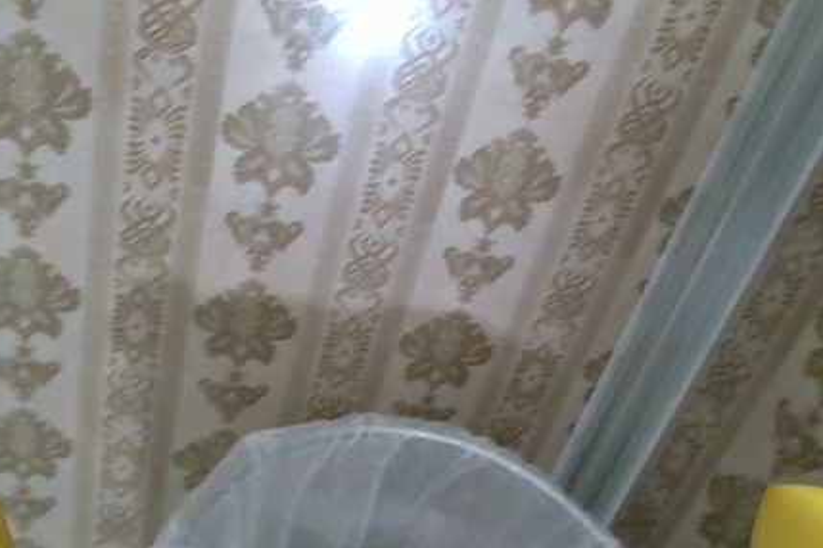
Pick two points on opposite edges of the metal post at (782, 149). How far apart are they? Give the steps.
True size ≈ 5.5 cm
Edges: (729, 123), (816, 166)
Size in pixels = √((816 − 729)² + (166 − 123)²) = 97 px
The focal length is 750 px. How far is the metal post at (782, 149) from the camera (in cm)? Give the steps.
Distance from the camera = focal length × true size / size in pixels = 750 × 5.5 / 97 = 42.5 cm
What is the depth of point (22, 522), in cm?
57.6
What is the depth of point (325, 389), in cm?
53.9
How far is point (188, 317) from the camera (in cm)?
49.6
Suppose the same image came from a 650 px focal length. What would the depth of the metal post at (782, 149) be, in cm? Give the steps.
Distance from the camera = focal length × true size / size in pixels = 650 × 5.5 / 97 = 36.9 cm
